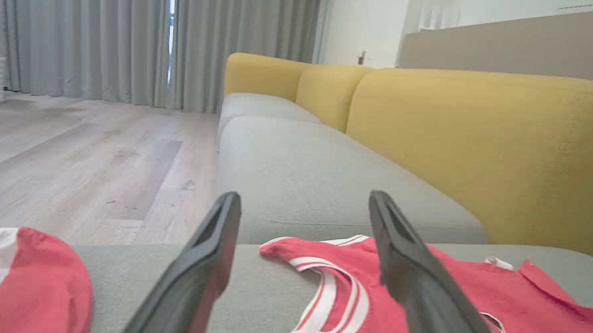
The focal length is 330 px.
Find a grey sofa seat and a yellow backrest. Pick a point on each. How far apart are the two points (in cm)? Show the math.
Grey sofa seat: at (304, 173), depth: about 75.6 cm
Yellow backrest: at (530, 143), depth: about 69.0 cm
Difference in the image plane: about 49.4 cm
Depth difference = 75.6 - 69.0 = 6.6 cm
Distance = sqrt(difference in the image plane^2 + depth difference^2) = sqrt(49.4^2 + 6.6^2) = 49.8 cm
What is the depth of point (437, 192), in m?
0.831
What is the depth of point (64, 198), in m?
1.203
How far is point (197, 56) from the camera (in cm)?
330.4
